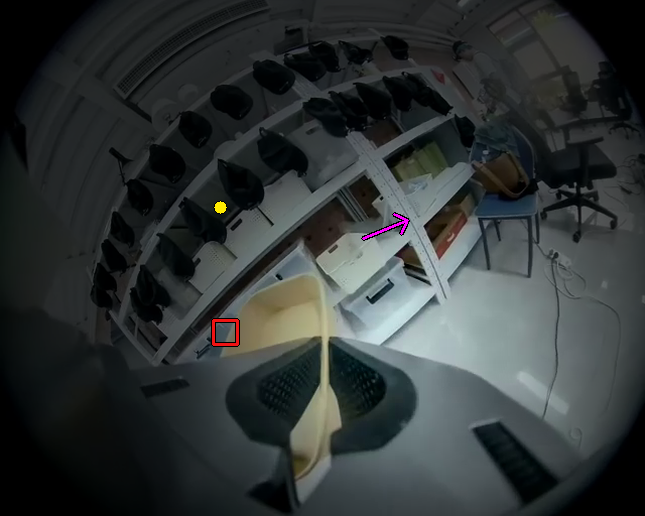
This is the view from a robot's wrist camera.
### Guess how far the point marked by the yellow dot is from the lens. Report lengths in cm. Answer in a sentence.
In this image, the depth of the point marked by the yellow dot is roughly 85.2 centimetres.

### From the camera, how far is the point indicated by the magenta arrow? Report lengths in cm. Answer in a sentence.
Relative to the camera, the point indicated by the magenta arrow sits at a depth of 71.7 centimetres.

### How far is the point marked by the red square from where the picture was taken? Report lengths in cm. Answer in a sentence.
Along the camera's viewing axis, the point marked by the red square is 55.9 centimetres out.

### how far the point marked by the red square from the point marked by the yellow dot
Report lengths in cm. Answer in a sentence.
The Euclidean distance from the point marked by the red square to the point marked by the yellow dot measures 76.8 centimetres.

